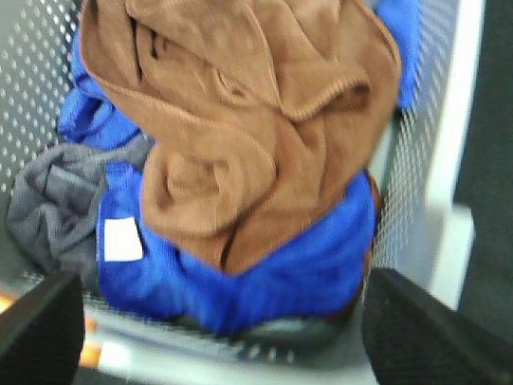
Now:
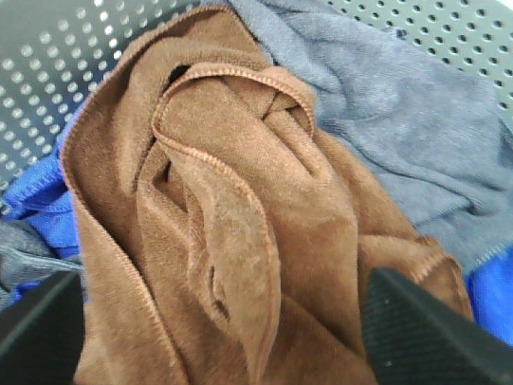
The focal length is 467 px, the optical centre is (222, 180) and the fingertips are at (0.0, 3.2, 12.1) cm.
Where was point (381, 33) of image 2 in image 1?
out of view
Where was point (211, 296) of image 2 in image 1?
[226, 90]
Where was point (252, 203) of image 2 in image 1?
out of view
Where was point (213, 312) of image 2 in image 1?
[233, 98]
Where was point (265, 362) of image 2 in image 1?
[278, 91]
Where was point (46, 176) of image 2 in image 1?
[78, 102]
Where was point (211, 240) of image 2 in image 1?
[207, 51]
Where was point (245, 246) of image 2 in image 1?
[229, 31]
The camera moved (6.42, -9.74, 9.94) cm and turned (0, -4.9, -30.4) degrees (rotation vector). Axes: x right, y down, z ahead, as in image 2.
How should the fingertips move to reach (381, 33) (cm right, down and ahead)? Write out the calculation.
Match in image 1: out of view, so can't triangulate
Depth by eye ≈ 29.0 cm
Right of the camera = (x - centre x) * depth / focal length = (381 - 222) * 29.0 / 467 = 9.9 cm
Down from the camera = (y - centre y) * depth / focal length = (33 - 180) * 29.0 / 467 = -9.1 cm
Offset = (right, down, depth) - fingertips = (9.9, -9.1, 29.0) - (0.0, 3.2, 12.1) = (9.9, -12.3, 16.9) cm
If I closed now, would that point be between the fingertips? no
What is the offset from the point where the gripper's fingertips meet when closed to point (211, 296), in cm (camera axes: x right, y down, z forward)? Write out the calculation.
Match in image 1: (226, 90)
Lens distortion: small
Without the rotation = (226, 90) rotated by (0, 4.9, 30.4) degrees = (310, 114)
Disparity in y = 114 - 296 = -182 px
Pixels from centre = 114 - 180 = -66 px
Depth = (focal length * move down - pixels from centre * move ahead) / disparity = (467 * (-9.74) - (-66) * 9.94) / (-182) = (-4548.58 - (-656.04)) / (-182) = -3892.54 / (-182) = 21.4 cm
Right of the camera = (x - centre x) * depth / focal length = (211 - 222) * 21.4 / 467 = -0.5 cm
Down from the camera = (y - centre y) * depth / focal length = (296 - 180) * 21.4 / 467 = 5.3 cm
Offset = (right, down, depth) - fingertips = (-0.5, 5.3, 21.4) - (0.0, 3.2, 12.1) = (-0.5, 2.1, 9.3) cm
If I closed now, would that point be between the fingertips? no
